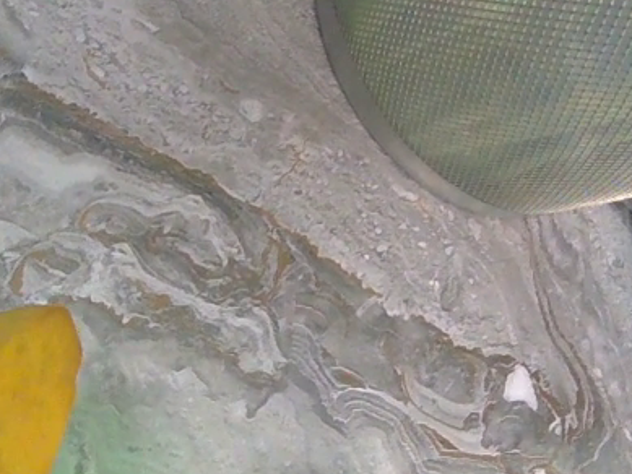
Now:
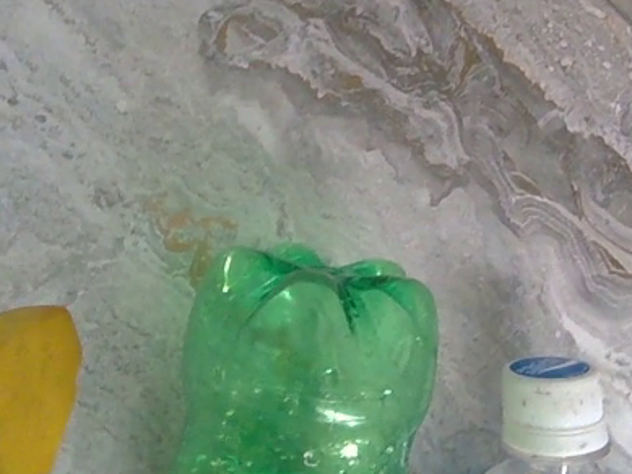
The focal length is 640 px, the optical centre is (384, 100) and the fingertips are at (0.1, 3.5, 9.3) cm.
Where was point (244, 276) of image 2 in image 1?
out of view
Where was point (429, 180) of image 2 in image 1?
[245, 391]
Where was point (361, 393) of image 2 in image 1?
out of view
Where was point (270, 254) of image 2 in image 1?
out of view
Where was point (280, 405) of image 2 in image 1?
out of view
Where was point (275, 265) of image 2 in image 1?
out of view
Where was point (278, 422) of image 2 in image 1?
out of view
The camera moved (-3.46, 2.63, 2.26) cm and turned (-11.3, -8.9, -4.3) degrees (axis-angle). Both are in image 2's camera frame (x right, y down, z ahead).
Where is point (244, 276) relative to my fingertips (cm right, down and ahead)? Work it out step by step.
Same point in image 1: out of view, so can't triangulate
Estimated depth ≈ 15.2 cm
Right of the camera = (x − centre x) × depth / focal length = (244 − 384) × 15.2 / 640 = -3.3 cm
Down from the camera = (y − centre y) × depth / focal length = (276 − 100) × 15.2 / 640 = 4.2 cm
From the fingertips = (right, down, depth) − fingertips = (-3.3, 4.2, 15.2) − (0.1, 3.5, 9.3) = (-3.4, 0.7, 5.9) cm
Between the fingers? no
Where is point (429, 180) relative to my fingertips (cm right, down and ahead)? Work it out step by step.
Same point in image 1: (245, 391)
Lens distortion: small
Without the rotation = (245, 391) rotated by (11.3, 8.9, 4.3) degrees = (337, 238)
Shift in x = 337 − 429 = -92 px
Pixels from centre = 337 − 384 = -47 px
Depth = (focal length × move right − pixels from centre × move ahead) / shift = (640 × (-3.46) − (-47) × 2.26) / (-92) = (-2214.4 − (-106.22)) / (-92) = -2108.18 / (-92) = 22.9 cm
Right of the camera = (x − centre x) × depth / focal length = (429 − 384) × 22.9 / 640 = 1.6 cm
Down from the camera = (y − centre y) × depth / focal length = (180 − 100) × 22.9 / 640 = 2.9 cm
From the fingertips = (right, down, depth) − fingertips = (1.6, 2.9, 22.9) − (0.1, 3.5, 9.3) = (1.5, -0.6, 13.6) cm
Between the fingers? no
